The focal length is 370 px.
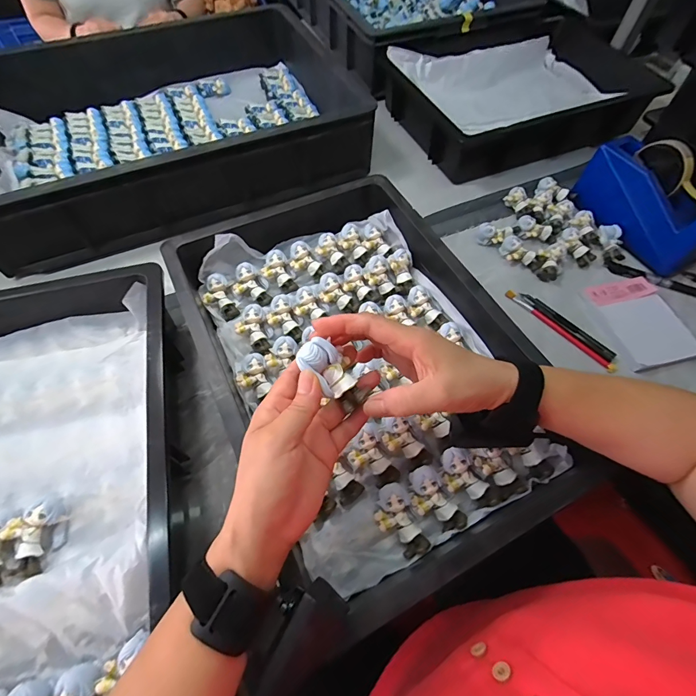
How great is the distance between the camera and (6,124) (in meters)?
0.653

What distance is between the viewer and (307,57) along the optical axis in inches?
26.67

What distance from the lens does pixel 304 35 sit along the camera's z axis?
662 millimetres

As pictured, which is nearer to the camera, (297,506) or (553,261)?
(297,506)

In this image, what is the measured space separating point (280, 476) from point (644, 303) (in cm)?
51.6

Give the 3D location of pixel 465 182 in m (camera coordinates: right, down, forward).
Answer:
(0.206, -0.291, 0.654)

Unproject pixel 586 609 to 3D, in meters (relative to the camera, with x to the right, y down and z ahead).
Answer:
(0.148, 0.162, 0.232)

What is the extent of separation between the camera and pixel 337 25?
2.596ft

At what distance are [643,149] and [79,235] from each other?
0.776 metres

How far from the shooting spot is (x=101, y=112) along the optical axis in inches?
26.74

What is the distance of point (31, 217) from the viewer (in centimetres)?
46.6

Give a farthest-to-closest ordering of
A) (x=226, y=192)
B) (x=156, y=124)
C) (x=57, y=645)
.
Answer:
(x=156, y=124) > (x=226, y=192) > (x=57, y=645)

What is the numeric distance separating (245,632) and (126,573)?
0.146 m

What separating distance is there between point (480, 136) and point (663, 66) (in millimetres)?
464

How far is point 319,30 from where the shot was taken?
2.953ft

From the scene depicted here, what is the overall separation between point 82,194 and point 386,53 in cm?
57.5

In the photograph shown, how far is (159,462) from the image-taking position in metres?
0.320

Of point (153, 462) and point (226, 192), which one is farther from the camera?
point (226, 192)

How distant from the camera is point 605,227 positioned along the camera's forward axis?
54.3 centimetres

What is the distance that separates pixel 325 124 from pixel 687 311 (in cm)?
54.7

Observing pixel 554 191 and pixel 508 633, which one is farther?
pixel 554 191

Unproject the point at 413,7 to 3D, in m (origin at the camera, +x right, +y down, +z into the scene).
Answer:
(0.148, -0.768, 0.839)

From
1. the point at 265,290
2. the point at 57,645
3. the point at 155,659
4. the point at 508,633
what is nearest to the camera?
the point at 155,659
